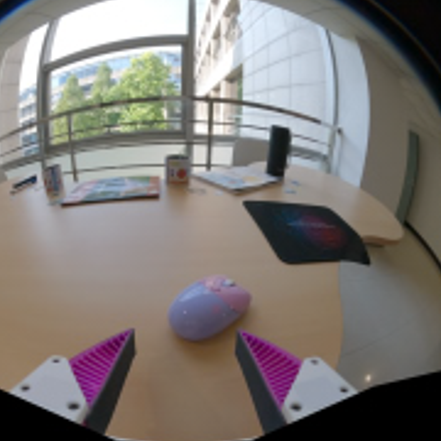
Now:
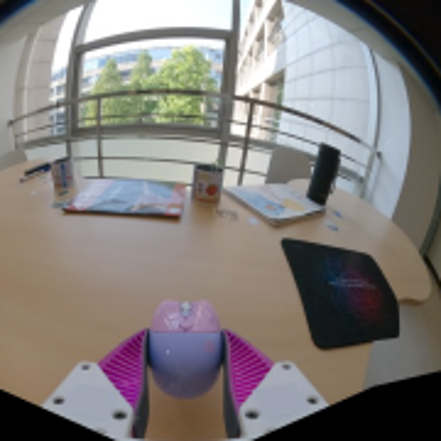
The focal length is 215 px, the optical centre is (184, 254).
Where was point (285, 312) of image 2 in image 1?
[252, 243]
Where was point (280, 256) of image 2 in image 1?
[244, 213]
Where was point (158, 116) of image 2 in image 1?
[122, 126]
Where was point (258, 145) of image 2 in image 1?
[221, 141]
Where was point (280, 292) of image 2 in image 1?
[246, 232]
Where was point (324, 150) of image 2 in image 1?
[275, 130]
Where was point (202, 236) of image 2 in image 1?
[178, 206]
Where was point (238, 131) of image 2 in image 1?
[202, 129]
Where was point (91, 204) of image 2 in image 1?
[84, 197]
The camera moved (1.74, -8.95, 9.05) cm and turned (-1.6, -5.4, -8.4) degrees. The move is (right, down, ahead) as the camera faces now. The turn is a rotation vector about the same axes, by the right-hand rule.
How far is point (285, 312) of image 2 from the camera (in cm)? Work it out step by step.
Same point in image 1: (252, 243)
Lens distortion: too large to triangulate
Depth by eye ~ 26.5 cm
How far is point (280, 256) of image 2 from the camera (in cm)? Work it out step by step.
Same point in image 1: (244, 213)
Lens distortion: too large to triangulate
Depth by eye ~ 36.4 cm
